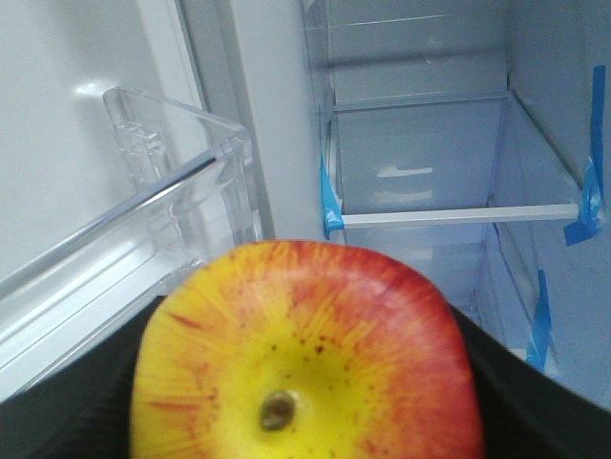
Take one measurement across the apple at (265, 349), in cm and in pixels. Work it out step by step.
Physical size ≈ 5.8 cm
Opposite edges: (139, 349), (464, 349)
Size in pixels = 464 - 139 = 325 px
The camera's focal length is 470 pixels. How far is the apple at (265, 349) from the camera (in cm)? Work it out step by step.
Depth = focal length · physical size / size in pixels = 470 · 5.8 / 325 = 8.4 cm
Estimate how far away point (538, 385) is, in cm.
7.9
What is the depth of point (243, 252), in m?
0.095
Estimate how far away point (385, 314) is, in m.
0.084
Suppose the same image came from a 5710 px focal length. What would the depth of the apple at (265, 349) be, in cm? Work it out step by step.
Depth = focal length · physical size / size in pixels = 5710 · 5.8 / 325 = 101.9 cm
